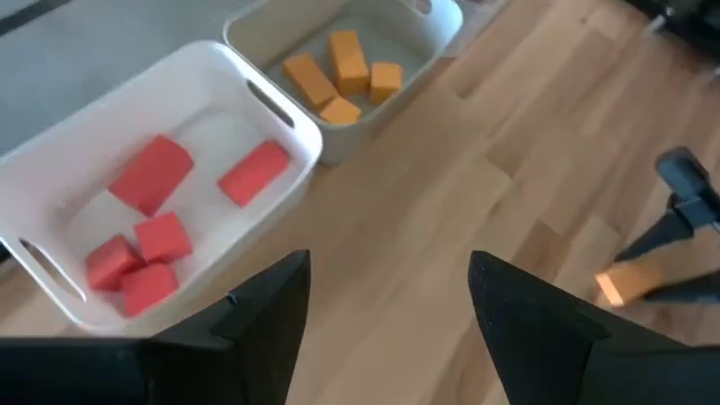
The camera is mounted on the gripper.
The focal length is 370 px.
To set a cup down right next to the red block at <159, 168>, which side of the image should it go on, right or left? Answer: left
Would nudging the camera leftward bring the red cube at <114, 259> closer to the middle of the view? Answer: yes
